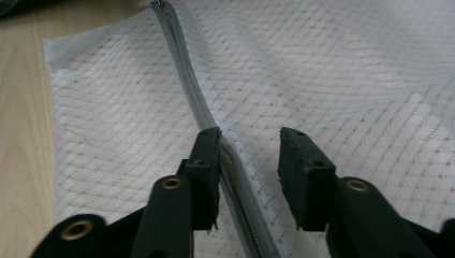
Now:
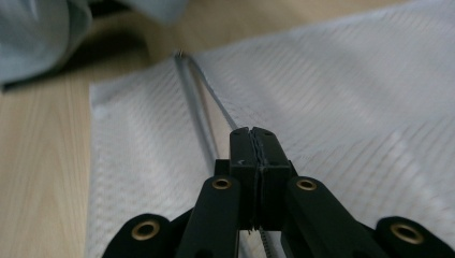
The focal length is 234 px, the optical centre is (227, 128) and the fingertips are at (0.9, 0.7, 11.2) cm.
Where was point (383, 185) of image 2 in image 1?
[403, 158]
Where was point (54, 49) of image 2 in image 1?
out of view
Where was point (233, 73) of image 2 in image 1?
[222, 25]
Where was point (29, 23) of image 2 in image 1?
out of view
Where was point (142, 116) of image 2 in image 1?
[117, 78]
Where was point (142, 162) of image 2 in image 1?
[121, 135]
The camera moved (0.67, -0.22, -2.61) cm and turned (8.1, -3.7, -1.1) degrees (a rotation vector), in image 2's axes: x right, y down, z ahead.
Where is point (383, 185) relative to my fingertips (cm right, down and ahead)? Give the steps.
In image 1: (403, 158)
Lens distortion: small
Corrected for the turn = (403, 158) rotated by (-8.1, 3.7, 1.1) degrees = (433, 199)
Shift in x = 433 - 383 = 50 px
Pixels from centre = 433 - 227 = 206 px
Depth = (focal length × move right - pixels from centre × move ahead) / shift = (234 × 0.67 - 206 × (-2.61)) / 50 = (156.78 - (-537.66)) / 50 = 694.44 / 50 = 13.9 cm
Right of the camera = (x - centre x) × depth / focal length = (383 - 227) × 13.9 / 234 = 9.3 cm
Down from the camera = (y - centre y) × depth / focal length = (185 - 128) × 13.9 / 234 = 3.4 cm
From the fingertips = (right, down, depth) - fingertips = (9.3, 3.4, 13.9) - (0.9, 0.7, 11.2) = (8.4, 2.7, 2.7) cm
Between the fingers? no
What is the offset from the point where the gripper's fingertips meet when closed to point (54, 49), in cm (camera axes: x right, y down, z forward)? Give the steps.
In image 1: out of view, so can't triangulate
Depth ≈ 20.0 cm
Right of the camera ≈ -15.0 cm
Down from the camera ≈ -6.8 cm
From the fingertips = (right, down, depth) - fingertips = (-15.0, -6.8, 20.0) - (0.9, 0.7, 11.2) = (-15.9, -7.5, 8.8) cm
Between the fingers? no
